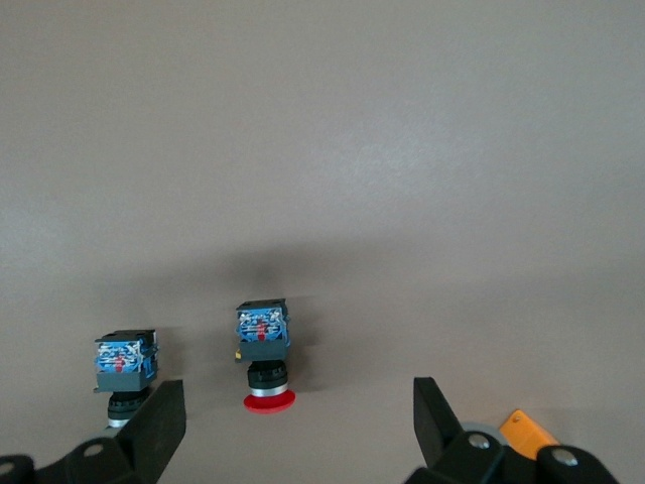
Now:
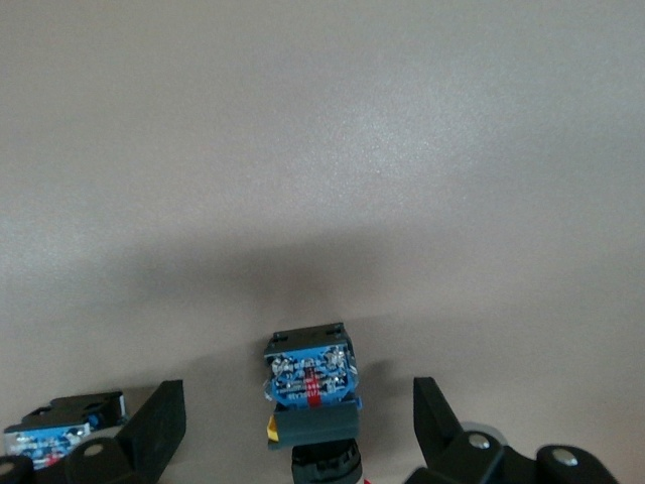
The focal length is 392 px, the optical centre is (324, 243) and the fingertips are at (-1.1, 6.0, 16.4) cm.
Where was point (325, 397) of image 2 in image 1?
[267, 336]
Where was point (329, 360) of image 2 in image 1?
[270, 316]
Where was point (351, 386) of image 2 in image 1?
[281, 331]
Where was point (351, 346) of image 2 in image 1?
[286, 310]
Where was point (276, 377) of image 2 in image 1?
[241, 323]
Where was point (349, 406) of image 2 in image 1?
[280, 342]
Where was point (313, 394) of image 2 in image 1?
[261, 333]
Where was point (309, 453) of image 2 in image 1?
[257, 366]
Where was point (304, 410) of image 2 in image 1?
[256, 342]
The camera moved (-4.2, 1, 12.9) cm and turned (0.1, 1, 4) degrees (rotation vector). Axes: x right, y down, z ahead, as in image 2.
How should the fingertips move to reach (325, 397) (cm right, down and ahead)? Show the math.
In image 1: (267, 336)
Lens distortion: small
Corrected for the turn = (267, 336) rotated by (-0.1, -1, -4) degrees = (267, 341)
Disparity in x = 267 - 325 = -58 px
Pixels from centre = 267 - 324 = -57 px
Depth = (focal length * move right - pixels from centre * move ahead) / disparity = (392 * (-4.2) - (-57) * 12.9) / (-58) = (-1646.4 - (-735.3)) / (-58) = -911.1 / (-58) = 15.7 cm
Right of the camera = (x - centre x) * depth / focal length = (325 - 324) * 15.7 / 392 = 0.0 cm
Down from the camera = (y - centre y) * depth / focal length = (397 - 243) * 15.7 / 392 = 6.2 cm
Offset = (right, down, depth) - fingertips = (0.0, 6.2, 15.7) - (-1.1, 6.0, 16.4) = (1.1, 0.2, -0.7) cm
Would the fingertips close on that exact spot? yes
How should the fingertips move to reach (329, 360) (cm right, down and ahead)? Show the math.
In image 1: (270, 316)
Lens distortion: small
Corrected for the turn = (270, 316) rotated by (-0.1, -1, -4) degrees = (268, 321)
Disparity in x = 268 - 329 = -61 px
Pixels from centre = 268 - 324 = -56 px
Depth = (focal length * move right - pixels from centre * move ahead) / disparity = (392 * (-4.2) - (-56) * 12.9) / (-61) = (-1646.4 - (-722.4)) / (-61) = -924 / (-61) = 15.1 cm
Right of the camera = (x - centre x) * depth / focal length = (329 - 324) * 15.1 / 392 = 0.2 cm
Down from the camera = (y - centre y) * depth / focal length = (360 - 243) * 15.1 / 392 = 4.5 cm
Offset = (right, down, depth) - fingertips = (0.2, 4.5, 15.1) - (-1.1, 6.0, 16.4) = (1.3, -1.5, -1.3) cm
Would the fingertips close on that exact spot? maybe
